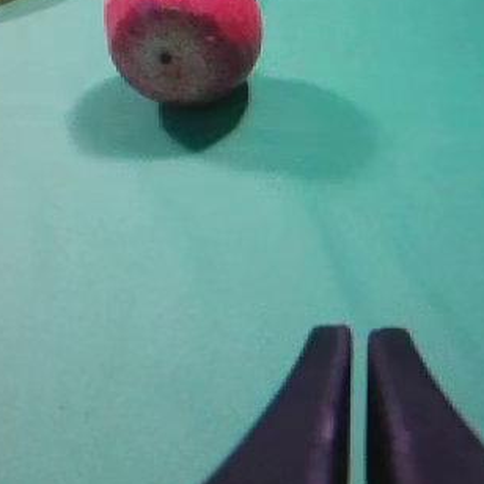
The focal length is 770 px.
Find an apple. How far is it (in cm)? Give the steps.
Pixel: (181, 21)
Endpoints: (106, 22), (261, 22)
Apparent size = 261 - 106 = 155 px
True size ≈ 7.5 cm
Distance = focal length × true size / apparent size = 770 × 7.5 / 155 = 37.3 cm
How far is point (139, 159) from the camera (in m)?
0.38
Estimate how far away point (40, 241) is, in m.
0.33
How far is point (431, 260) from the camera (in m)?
0.33
